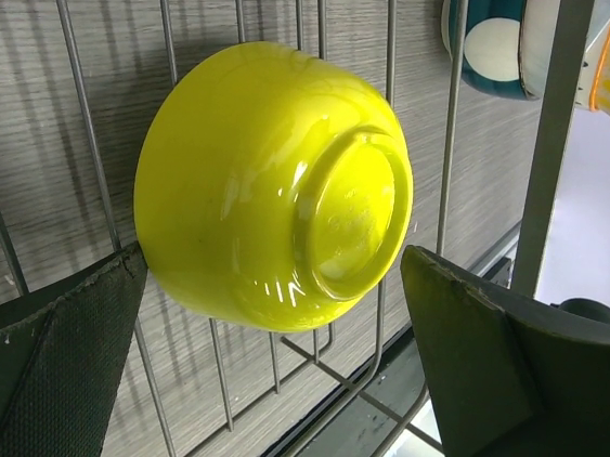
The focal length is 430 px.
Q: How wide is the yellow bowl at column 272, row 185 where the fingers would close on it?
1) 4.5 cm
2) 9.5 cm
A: 2
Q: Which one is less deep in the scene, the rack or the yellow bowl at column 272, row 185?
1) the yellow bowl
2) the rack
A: 1
